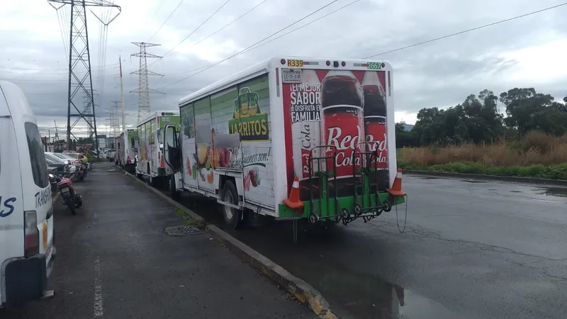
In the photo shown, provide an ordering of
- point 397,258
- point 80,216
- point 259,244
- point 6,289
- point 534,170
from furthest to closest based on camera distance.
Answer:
1. point 534,170
2. point 80,216
3. point 259,244
4. point 397,258
5. point 6,289

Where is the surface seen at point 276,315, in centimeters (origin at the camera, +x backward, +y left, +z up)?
(-465, 7, -163)

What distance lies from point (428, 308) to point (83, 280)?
14.6 feet

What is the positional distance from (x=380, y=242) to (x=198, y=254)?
3.10m

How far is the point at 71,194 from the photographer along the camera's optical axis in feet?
38.5

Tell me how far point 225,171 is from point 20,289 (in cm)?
545

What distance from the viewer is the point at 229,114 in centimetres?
862

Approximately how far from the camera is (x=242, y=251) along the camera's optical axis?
6.82 meters

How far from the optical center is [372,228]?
882 centimetres

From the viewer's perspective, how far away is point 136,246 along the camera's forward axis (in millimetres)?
7969

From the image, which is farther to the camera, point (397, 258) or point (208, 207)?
point (208, 207)

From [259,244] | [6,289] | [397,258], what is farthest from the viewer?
[259,244]

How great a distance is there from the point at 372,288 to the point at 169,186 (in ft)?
47.5

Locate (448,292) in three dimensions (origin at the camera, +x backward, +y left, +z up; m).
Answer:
(-5.21, -1.93, -1.55)

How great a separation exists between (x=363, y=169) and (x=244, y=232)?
2911 mm

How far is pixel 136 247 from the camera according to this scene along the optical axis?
312 inches

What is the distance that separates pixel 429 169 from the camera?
2380cm

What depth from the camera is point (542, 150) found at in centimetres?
2067

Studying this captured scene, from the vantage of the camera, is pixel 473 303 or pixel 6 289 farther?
pixel 473 303

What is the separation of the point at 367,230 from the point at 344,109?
8.70ft

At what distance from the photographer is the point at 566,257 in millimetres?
6371

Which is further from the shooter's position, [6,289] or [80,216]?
[80,216]

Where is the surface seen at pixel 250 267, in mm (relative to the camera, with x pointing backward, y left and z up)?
(-6367, 471, -1544)
